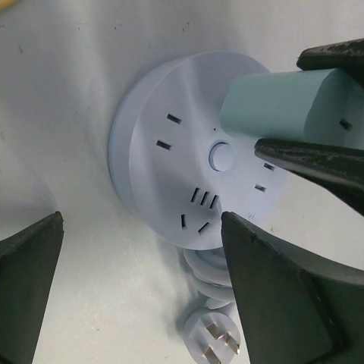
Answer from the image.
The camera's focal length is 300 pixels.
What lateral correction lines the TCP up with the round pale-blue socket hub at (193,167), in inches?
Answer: Approximately 1.1 in right.
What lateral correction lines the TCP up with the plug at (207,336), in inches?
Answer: Approximately 1.7 in right.
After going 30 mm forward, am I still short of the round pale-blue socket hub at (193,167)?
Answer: no
